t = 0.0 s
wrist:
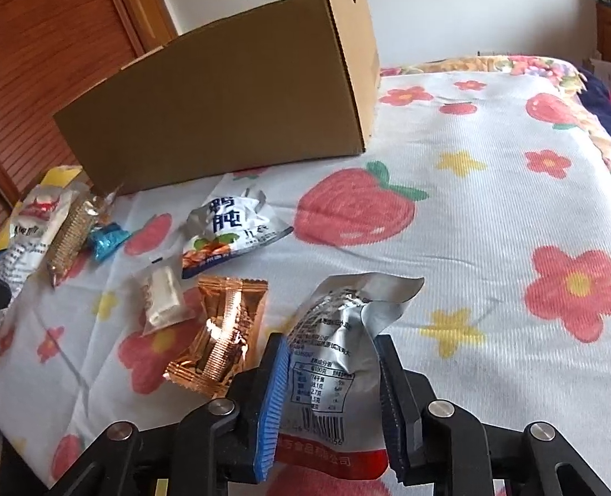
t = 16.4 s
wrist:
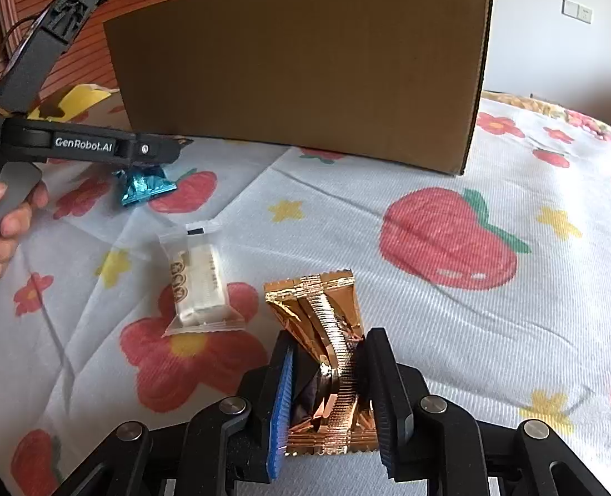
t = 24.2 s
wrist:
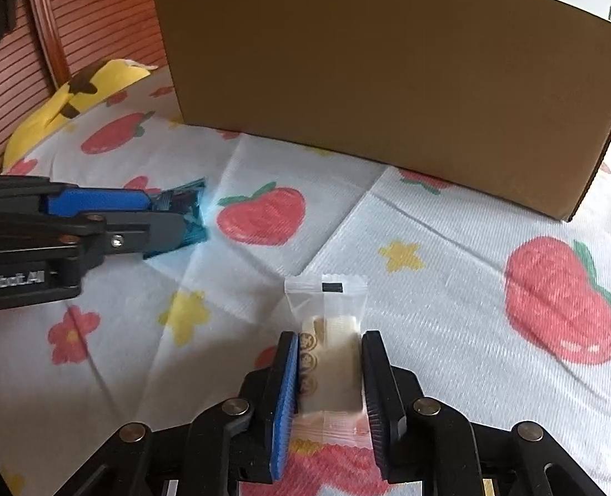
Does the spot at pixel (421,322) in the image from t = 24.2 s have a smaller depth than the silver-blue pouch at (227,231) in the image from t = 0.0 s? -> Yes
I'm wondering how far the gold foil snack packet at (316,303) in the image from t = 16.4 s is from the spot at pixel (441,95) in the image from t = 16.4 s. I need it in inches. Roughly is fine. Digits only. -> 6
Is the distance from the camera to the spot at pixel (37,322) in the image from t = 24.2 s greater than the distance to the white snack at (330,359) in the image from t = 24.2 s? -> Yes
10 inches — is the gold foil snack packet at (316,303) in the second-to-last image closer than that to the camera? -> Yes
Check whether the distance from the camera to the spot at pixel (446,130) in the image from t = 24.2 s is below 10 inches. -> Yes
